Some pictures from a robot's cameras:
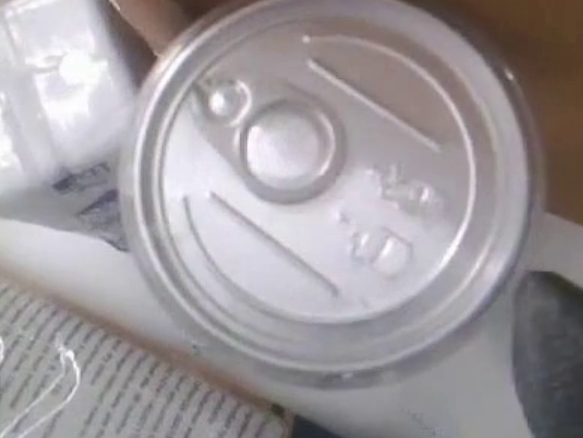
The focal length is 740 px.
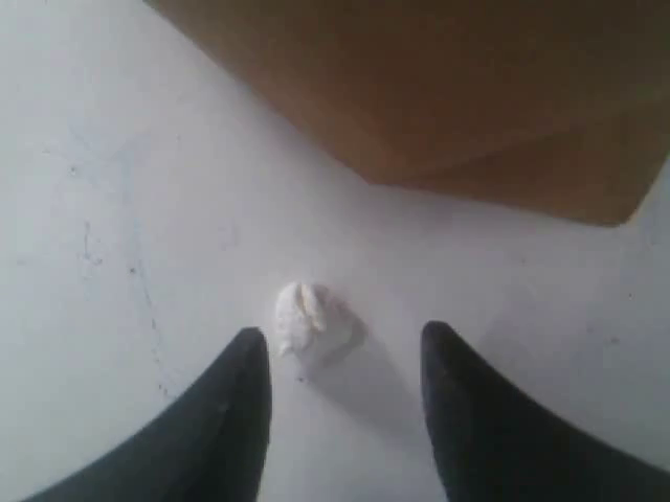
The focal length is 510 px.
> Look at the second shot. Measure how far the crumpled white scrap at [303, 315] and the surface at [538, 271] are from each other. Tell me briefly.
7.4 cm or so.
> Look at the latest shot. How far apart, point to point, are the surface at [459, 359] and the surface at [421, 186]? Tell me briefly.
Around 7.1 cm.
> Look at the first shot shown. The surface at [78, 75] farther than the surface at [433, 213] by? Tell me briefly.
Looks like 2.2 cm.
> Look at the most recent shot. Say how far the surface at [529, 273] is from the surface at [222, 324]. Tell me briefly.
approx 9.3 cm
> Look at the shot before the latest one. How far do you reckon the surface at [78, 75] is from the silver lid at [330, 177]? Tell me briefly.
Approximately 5.9 cm.
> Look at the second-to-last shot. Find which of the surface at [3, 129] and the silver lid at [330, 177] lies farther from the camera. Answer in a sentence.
The surface at [3, 129] is farther.
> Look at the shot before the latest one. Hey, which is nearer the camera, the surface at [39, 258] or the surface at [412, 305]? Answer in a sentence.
The surface at [412, 305] sits closer.
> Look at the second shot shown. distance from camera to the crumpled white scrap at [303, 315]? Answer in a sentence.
The camera is 14.5 cm from the crumpled white scrap at [303, 315].
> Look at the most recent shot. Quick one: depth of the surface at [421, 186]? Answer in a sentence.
Its depth is about 15.7 cm.
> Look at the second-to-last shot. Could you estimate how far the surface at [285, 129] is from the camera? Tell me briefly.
Looks like 13.0 cm.
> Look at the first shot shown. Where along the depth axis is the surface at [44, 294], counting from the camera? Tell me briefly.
About 23.7 cm from the camera.
